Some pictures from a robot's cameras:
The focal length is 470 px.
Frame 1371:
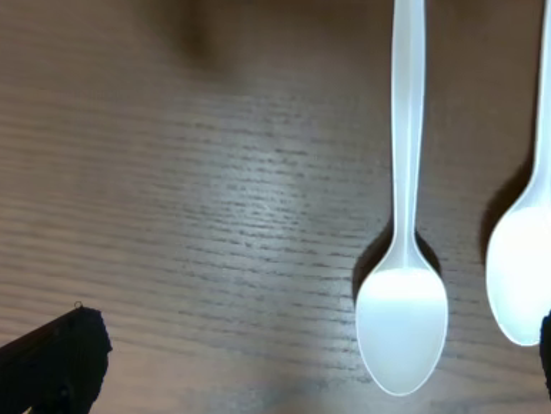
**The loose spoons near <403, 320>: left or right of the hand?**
right

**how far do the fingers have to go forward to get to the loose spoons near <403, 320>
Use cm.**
6.9

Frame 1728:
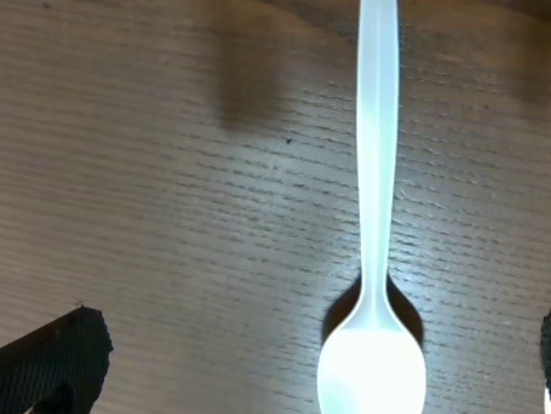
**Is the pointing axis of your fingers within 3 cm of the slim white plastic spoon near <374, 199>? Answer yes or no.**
Yes.

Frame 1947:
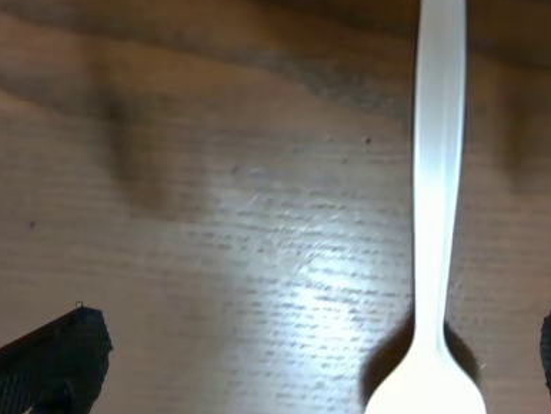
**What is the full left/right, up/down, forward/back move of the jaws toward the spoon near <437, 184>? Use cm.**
right 3.1, up 1.7, forward 3.4

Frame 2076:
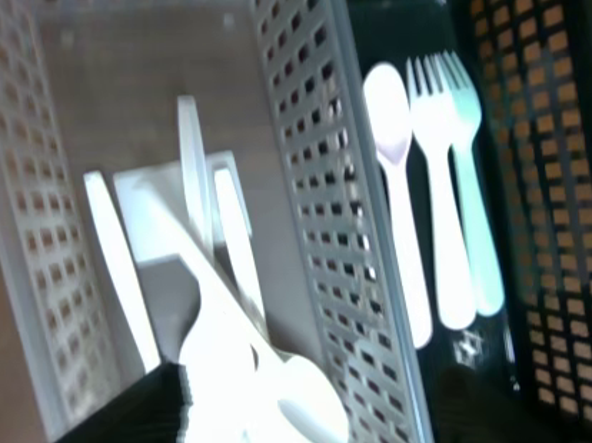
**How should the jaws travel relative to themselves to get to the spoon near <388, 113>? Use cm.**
right 4.4, up 1.6, forward 17.6

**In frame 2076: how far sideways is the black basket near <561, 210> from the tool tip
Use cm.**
right 13.0

